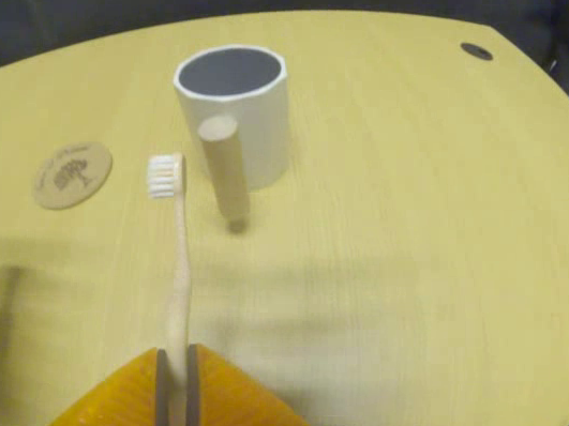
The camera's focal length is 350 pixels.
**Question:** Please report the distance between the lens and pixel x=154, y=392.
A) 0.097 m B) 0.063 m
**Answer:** A

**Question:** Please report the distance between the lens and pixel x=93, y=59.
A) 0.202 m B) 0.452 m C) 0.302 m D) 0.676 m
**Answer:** B

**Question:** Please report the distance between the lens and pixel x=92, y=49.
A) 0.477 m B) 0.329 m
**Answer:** A

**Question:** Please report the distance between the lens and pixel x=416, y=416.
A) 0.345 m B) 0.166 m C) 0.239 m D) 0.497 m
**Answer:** B

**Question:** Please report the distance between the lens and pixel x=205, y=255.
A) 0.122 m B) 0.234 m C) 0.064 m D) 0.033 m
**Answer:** B

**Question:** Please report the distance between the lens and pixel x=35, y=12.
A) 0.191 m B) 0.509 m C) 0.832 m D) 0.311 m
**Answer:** B

